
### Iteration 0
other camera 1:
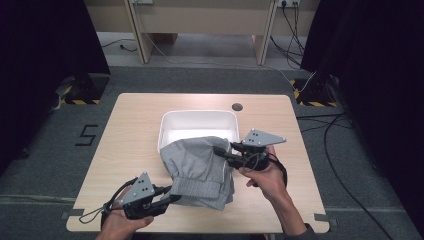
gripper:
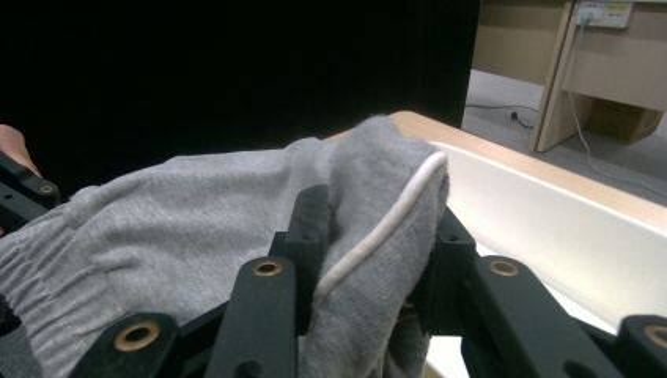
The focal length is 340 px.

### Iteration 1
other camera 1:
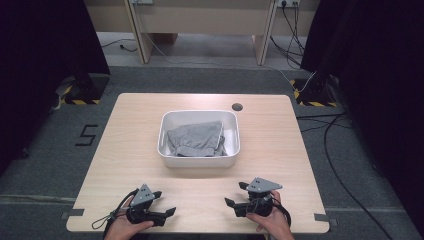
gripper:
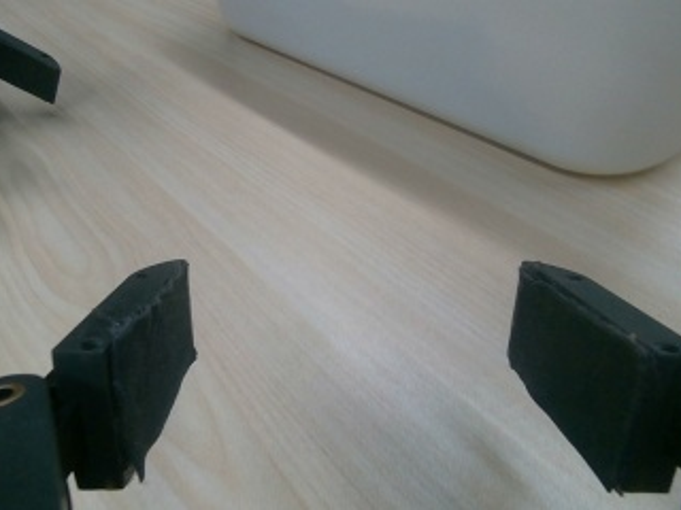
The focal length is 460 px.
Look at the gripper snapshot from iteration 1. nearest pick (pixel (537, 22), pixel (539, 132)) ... pixel (537, 22)
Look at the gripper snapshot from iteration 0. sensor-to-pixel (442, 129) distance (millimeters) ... 621
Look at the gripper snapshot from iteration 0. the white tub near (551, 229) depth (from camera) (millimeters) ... 315
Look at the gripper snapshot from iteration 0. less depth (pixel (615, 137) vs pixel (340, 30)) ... pixel (340, 30)
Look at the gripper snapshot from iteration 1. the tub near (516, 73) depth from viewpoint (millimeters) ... 160
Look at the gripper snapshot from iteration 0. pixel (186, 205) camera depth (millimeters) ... 136
